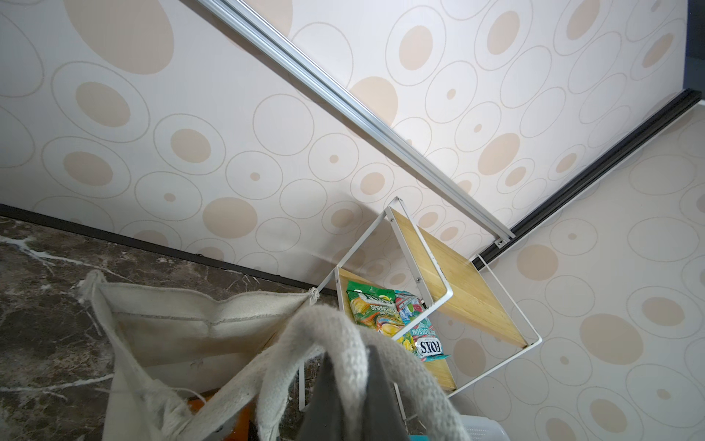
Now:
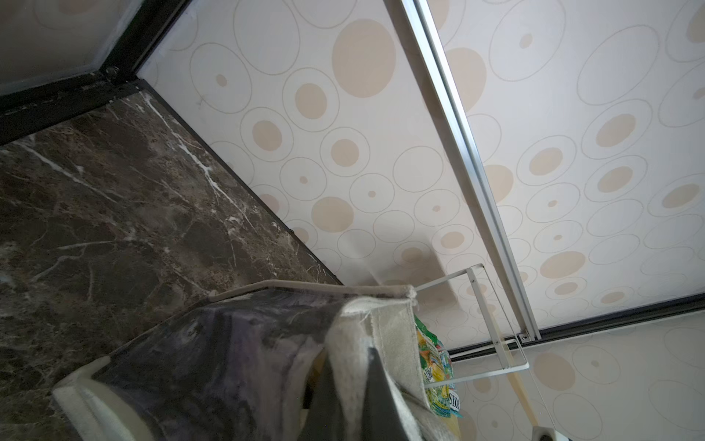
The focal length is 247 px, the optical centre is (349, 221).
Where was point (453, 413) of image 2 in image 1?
[434, 359]
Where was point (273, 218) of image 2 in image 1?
[159, 253]
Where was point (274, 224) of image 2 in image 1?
[162, 260]
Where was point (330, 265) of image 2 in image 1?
[266, 268]
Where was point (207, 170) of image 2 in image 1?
[24, 242]
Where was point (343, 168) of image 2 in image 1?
[202, 164]
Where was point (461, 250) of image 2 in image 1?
[388, 190]
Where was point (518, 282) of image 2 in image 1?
[460, 194]
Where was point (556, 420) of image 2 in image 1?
[552, 309]
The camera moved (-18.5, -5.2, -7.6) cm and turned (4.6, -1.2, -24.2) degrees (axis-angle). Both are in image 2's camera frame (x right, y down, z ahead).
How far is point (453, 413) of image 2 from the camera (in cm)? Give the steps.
Same point in image 1: (434, 359)
Lens distortion: small, but non-square pixels can throw off triangulation
Depth: about 56.4 cm
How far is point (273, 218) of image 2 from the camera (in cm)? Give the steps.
Same point in image 1: (159, 253)
Lens distortion: small
Without the rotation = (159, 253) rotated by (-4.6, 1.2, 24.2) degrees = (166, 193)
Disparity in x = 166 - 273 = -107 px
Pixels from centre = 166 - 349 = -183 px
Depth = (focal length * move right - pixels from centre * move ahead) / disparity = (247 * (-18.5) - (-183) * (-7.6)) / (-107) = (-4569.5 - 1390.8) / (-107) = -5960.3 / (-107) = 55.7 cm
